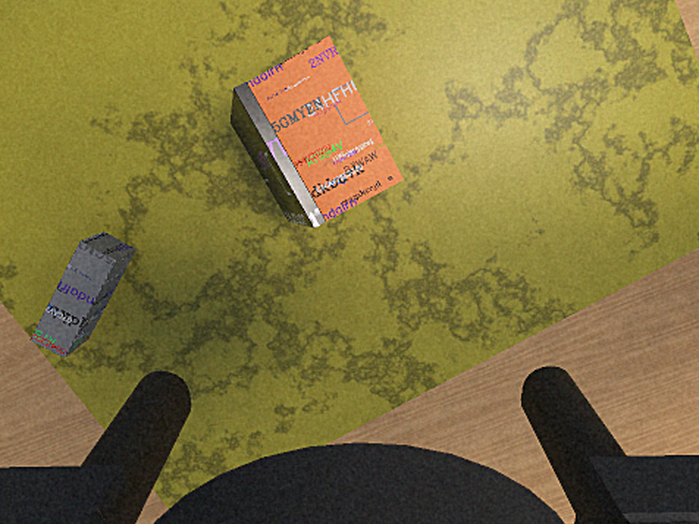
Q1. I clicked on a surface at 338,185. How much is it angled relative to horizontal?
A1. 0 deg

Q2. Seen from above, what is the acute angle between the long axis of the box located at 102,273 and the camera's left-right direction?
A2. 59 deg

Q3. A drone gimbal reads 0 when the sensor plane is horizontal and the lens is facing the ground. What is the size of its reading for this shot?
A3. 16 deg

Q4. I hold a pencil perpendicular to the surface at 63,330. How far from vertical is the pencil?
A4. 0 deg

